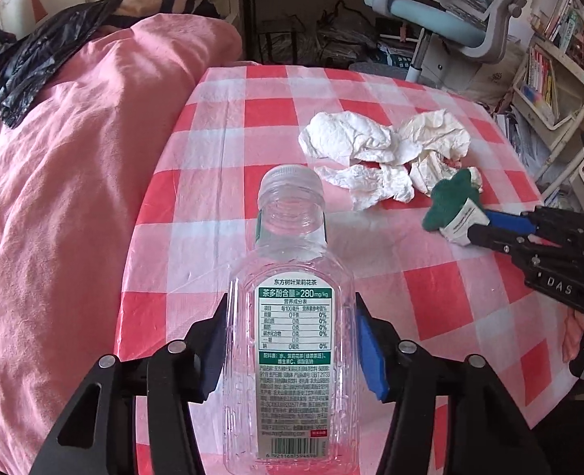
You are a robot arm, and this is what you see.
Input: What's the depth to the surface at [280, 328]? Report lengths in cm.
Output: It's about 9.0 cm away.
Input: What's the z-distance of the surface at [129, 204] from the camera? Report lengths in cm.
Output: Its depth is about 18.1 cm.
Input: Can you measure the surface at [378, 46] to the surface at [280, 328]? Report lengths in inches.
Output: Best guess: 61.9 in.
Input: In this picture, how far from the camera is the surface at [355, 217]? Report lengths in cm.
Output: 19.5 cm or so.
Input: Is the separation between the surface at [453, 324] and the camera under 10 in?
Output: yes
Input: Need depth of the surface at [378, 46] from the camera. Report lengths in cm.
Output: 105.8 cm or so.
